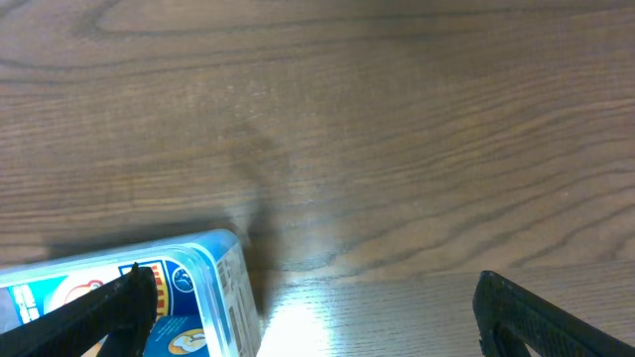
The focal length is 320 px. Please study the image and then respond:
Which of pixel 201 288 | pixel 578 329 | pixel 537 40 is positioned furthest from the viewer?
pixel 537 40

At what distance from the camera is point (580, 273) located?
249mm

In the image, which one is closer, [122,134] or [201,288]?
[201,288]

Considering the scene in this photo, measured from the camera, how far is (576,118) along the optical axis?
0.242 m

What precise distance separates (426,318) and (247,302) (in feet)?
0.477

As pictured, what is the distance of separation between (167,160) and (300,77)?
13.3 centimetres

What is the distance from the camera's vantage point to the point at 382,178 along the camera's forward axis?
0.259 meters

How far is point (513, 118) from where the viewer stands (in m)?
0.247

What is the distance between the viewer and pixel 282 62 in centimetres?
26.0

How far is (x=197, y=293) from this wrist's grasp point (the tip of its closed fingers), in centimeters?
11.5

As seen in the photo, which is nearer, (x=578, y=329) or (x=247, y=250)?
(x=578, y=329)

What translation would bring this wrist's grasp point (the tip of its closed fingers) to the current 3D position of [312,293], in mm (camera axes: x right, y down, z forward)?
(-2, 62, 175)

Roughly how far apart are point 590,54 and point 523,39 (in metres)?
0.050

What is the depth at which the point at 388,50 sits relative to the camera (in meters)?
0.252

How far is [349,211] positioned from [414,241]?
0.187 ft

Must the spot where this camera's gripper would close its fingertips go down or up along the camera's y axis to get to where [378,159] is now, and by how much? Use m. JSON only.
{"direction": "up", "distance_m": 0.049}

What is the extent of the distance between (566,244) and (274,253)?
23.1 cm

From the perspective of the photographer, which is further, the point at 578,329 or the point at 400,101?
the point at 400,101

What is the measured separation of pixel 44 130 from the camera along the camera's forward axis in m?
0.283

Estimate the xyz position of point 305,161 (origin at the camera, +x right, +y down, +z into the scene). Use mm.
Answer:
(-8, -13, 264)

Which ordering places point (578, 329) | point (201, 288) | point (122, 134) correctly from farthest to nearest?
point (122, 134) → point (201, 288) → point (578, 329)

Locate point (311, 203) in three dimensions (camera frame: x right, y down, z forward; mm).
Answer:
(-3, 22, 265)

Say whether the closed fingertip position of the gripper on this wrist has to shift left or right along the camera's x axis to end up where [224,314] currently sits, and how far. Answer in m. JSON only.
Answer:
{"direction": "left", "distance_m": 0.054}

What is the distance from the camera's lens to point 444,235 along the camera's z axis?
0.842ft

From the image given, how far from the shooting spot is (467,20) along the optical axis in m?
0.245

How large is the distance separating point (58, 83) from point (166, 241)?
0.555 feet

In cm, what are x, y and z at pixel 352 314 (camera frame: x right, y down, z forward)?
(3.2, 11.5, 26.8)
